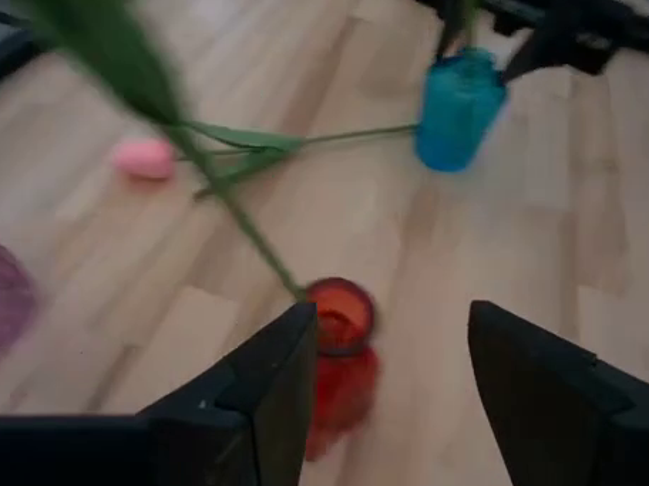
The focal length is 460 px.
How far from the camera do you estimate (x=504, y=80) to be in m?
0.352

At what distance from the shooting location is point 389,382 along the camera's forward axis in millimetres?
289

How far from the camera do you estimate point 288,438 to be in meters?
0.078

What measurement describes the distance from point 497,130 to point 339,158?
6.82 inches

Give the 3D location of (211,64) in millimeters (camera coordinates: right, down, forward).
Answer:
(-116, -184, 481)

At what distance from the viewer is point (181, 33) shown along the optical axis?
511 millimetres

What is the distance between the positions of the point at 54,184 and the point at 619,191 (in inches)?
19.30

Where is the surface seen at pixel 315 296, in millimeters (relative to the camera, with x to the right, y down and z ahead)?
(-4, 23, 200)

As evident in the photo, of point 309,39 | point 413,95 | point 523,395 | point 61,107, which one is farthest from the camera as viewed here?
point 309,39

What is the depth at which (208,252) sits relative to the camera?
340mm

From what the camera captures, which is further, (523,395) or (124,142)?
(124,142)

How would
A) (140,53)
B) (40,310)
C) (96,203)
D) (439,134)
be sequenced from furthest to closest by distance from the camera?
1. (439,134)
2. (96,203)
3. (40,310)
4. (140,53)

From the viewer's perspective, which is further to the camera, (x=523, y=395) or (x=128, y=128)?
(x=128, y=128)

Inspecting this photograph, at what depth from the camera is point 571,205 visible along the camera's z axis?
40.0 centimetres

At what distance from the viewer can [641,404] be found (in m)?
0.058

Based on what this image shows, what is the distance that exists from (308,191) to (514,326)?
307mm

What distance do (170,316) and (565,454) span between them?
0.913ft

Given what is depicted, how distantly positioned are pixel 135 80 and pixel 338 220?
267mm

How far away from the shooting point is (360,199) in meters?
0.383

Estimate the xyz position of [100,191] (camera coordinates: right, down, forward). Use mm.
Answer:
(-172, -40, 367)

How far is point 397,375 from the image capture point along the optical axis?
0.961 feet

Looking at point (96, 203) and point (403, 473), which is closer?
point (403, 473)

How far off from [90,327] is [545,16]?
0.397 metres
